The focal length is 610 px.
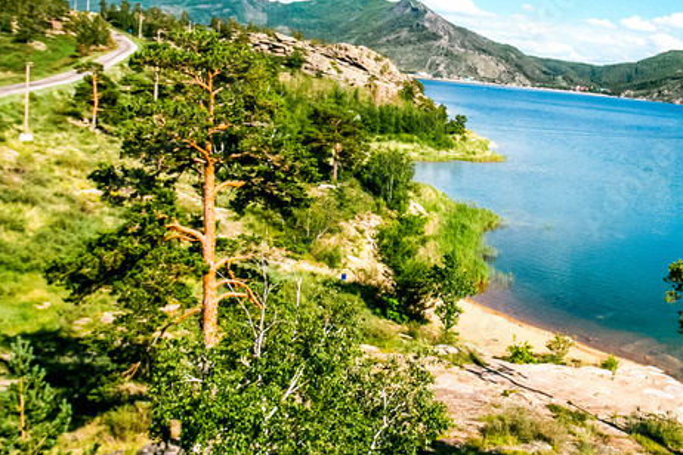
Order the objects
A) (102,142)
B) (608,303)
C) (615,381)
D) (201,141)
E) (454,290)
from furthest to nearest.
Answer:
(102,142)
(608,303)
(454,290)
(615,381)
(201,141)

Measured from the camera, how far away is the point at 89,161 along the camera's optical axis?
43.2 metres

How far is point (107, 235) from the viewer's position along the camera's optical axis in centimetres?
1593

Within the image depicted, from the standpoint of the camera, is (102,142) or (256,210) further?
(102,142)

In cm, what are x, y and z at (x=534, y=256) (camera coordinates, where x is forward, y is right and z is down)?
(4736, 1580, 240)

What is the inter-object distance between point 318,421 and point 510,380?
687 inches

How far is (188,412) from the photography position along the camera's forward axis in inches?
386

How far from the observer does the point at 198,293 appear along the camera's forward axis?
29431 millimetres

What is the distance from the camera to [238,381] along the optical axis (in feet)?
35.3

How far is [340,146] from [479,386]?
102 feet

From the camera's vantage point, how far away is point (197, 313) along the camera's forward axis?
17909 mm

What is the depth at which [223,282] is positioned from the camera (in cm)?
1654

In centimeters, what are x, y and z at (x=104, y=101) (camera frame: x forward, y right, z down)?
(5318, -1717, -995)

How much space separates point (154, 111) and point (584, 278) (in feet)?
116

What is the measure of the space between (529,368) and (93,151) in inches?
1275

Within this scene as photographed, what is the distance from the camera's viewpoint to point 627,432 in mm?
20391

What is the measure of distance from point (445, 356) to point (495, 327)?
7.86 meters

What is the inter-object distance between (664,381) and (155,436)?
77.6 ft

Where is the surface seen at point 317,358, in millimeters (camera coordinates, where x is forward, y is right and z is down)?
(11662, -267, 2347)

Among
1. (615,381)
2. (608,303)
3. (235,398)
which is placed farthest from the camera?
(608,303)

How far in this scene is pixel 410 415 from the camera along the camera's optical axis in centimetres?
1344

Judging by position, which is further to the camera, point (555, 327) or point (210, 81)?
point (555, 327)

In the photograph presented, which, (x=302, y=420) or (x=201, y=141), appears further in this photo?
(x=201, y=141)
